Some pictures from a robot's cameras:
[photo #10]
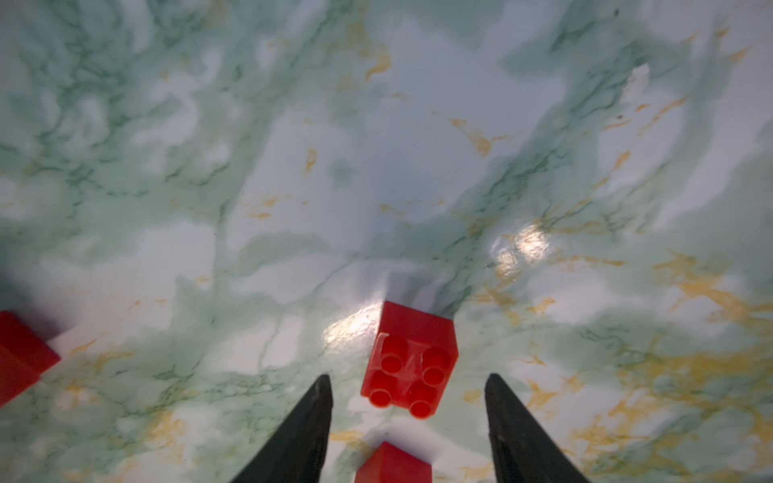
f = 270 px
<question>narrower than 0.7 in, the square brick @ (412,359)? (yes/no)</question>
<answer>No.</answer>
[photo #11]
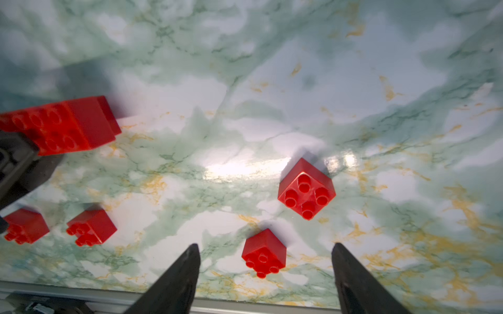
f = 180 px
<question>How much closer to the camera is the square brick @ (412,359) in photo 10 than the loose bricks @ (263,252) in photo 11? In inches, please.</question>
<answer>2.3 in.</answer>
